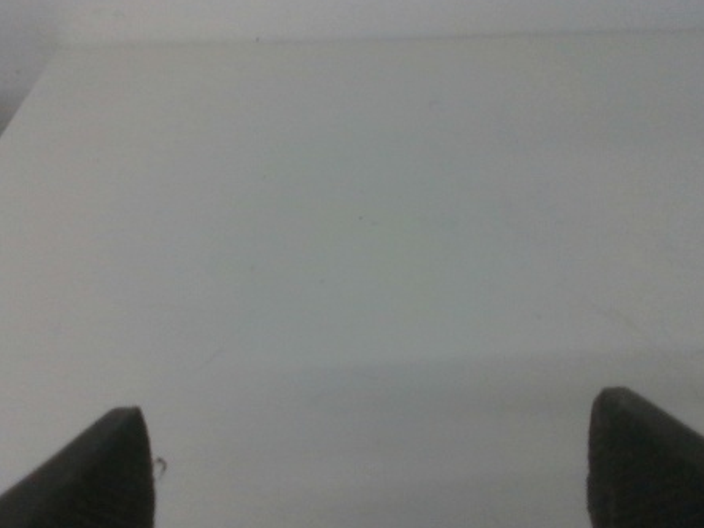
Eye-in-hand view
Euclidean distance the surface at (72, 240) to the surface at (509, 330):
9.1 inches
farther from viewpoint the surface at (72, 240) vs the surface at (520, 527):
the surface at (72, 240)
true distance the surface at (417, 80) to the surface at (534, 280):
9.7 inches
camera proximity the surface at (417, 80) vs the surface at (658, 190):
the surface at (658, 190)
